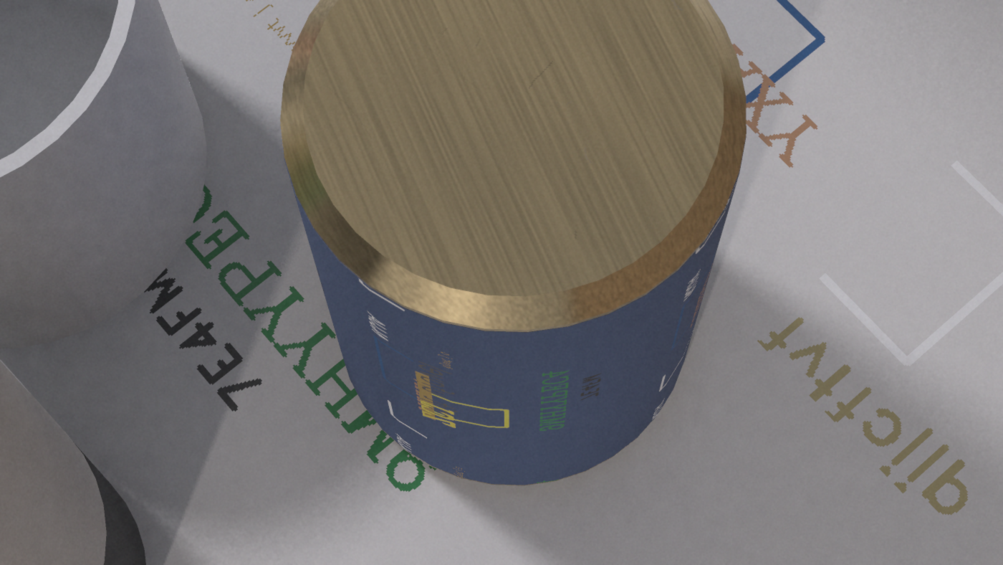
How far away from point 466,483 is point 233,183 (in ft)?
0.277

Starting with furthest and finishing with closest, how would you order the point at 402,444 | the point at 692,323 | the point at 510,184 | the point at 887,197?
the point at 887,197 > the point at 402,444 > the point at 692,323 > the point at 510,184

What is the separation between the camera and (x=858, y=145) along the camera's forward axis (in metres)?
0.404

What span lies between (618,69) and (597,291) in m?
0.037

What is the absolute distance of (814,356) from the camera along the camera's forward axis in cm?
38.8

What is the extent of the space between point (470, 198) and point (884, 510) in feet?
0.458

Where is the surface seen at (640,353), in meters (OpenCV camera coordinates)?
(0.024, 0.012, 0.313)

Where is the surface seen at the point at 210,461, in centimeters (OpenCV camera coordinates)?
(-6.0, 3.7, 38.1)

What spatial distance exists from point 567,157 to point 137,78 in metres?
0.095

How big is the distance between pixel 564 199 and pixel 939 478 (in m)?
0.137

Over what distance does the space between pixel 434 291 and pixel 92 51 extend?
6.40 inches

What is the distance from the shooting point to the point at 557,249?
0.279m

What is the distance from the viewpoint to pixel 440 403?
0.325 m

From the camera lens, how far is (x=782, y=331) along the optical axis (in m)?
0.390

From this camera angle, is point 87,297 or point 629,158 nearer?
point 629,158

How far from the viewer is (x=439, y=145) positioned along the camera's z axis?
28.5 cm

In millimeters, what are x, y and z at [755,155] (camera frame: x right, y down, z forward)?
(56, -28, 403)

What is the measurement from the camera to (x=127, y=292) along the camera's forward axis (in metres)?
0.388

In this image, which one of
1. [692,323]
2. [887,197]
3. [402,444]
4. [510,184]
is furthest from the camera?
[887,197]

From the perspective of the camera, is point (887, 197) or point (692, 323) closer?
point (692, 323)

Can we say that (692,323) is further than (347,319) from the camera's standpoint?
Yes

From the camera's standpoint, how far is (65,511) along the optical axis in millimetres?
305

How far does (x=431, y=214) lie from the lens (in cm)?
28.1
